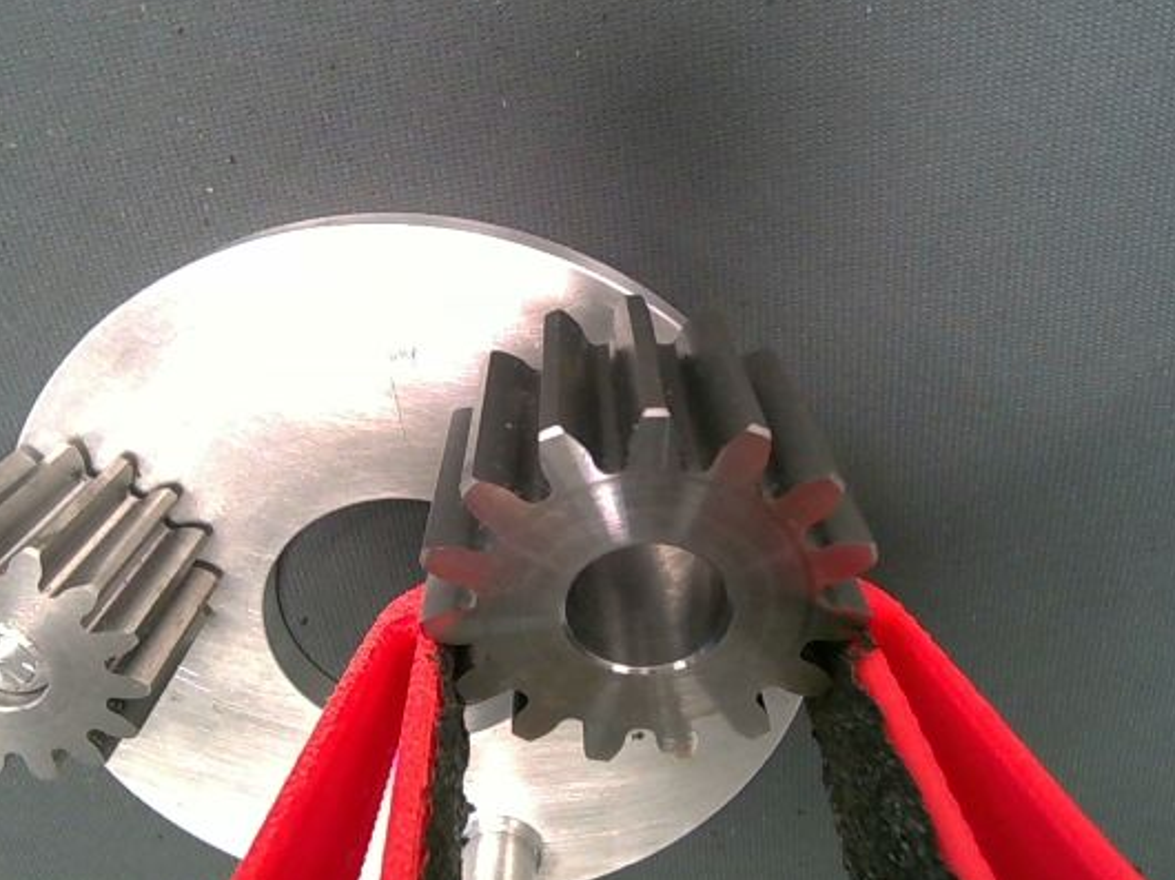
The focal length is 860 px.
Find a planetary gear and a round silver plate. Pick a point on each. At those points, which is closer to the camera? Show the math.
Planetary gear: pixel (646, 530), depth ~ 7.5 cm
Round silver plate: pixel (287, 377), depth ~ 12.5 cm
Compare the depths: 7.5 < 12.5
Answer: planetary gear
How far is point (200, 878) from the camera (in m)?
0.178
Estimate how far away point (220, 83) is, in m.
0.118
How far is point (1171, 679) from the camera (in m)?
0.155
